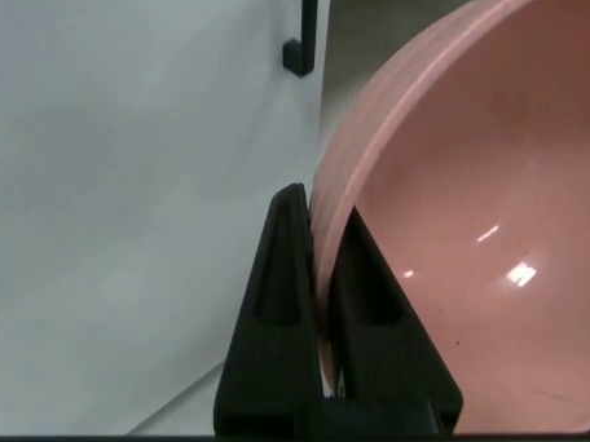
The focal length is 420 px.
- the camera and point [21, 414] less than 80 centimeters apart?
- Yes
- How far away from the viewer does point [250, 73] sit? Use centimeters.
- Roughly 28.9 centimeters from the viewpoint.
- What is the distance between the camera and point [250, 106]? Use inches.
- Looks like 12.2 inches.
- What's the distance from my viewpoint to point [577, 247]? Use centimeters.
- It's roughly 17.1 centimeters from the lens.
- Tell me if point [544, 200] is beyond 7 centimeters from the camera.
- Yes
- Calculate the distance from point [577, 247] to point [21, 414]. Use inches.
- About 16.7 inches, straight-line.
